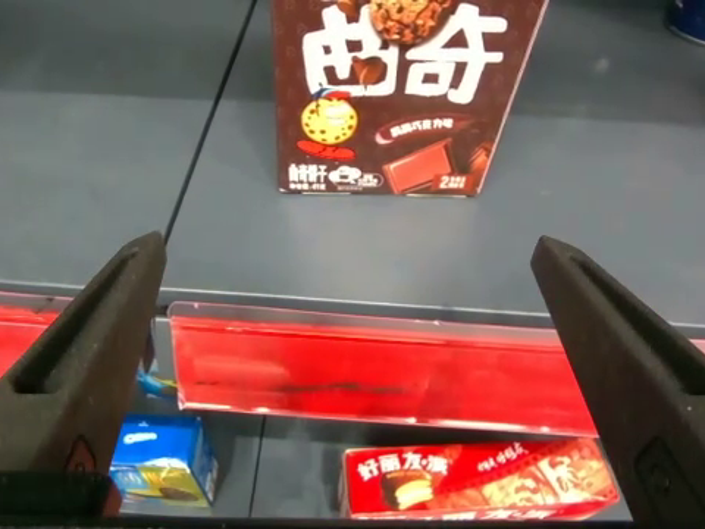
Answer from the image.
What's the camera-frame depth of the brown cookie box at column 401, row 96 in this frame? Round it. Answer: 19 cm
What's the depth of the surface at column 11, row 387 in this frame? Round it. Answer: 7 cm
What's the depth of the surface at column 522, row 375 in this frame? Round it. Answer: 19 cm
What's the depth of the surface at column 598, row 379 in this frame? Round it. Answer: 10 cm
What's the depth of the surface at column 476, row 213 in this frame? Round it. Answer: 22 cm
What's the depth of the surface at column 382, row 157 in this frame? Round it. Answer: 21 cm
